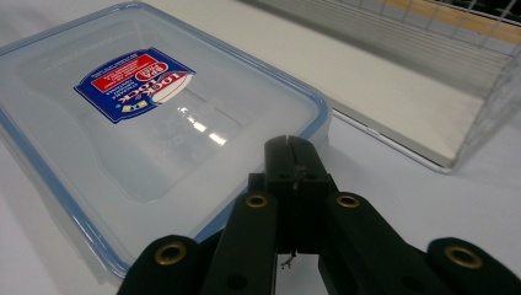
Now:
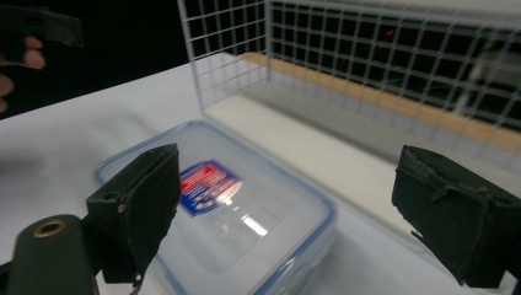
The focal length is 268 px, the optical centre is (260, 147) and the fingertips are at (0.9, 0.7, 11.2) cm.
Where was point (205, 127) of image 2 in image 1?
[145, 10]
